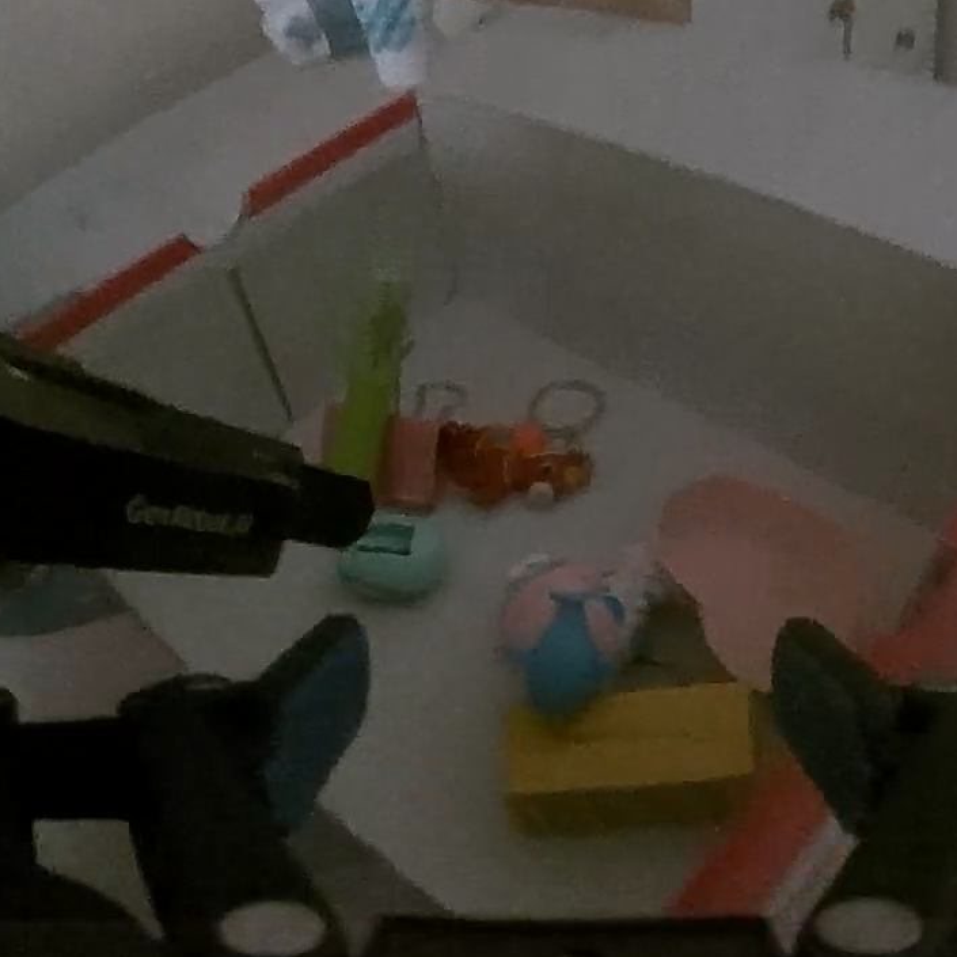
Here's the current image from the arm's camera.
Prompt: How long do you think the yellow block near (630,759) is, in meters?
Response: Estimated 0.067 meters.

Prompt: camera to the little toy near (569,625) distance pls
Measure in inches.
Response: I'd estimate 10.6 inches.

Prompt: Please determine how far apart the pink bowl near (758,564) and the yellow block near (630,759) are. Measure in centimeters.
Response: Best guess: 7.2 centimeters.

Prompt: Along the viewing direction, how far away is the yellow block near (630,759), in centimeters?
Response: The camera is 25.9 centimeters from the yellow block near (630,759).

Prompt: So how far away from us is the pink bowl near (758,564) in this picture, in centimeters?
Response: Its depth is about 29.7 centimeters.

